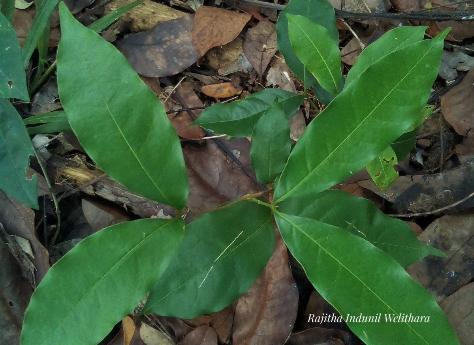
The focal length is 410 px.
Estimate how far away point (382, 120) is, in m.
0.249
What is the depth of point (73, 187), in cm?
40.3
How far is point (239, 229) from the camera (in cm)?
29.1
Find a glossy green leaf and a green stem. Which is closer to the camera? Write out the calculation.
Glossy green leaf: pixel (362, 120), depth: about 25.0 cm
Green stem: pixel (52, 196), depth: about 38.9 cm
Comparison: 25.0 < 38.9
Closer to the camera: glossy green leaf
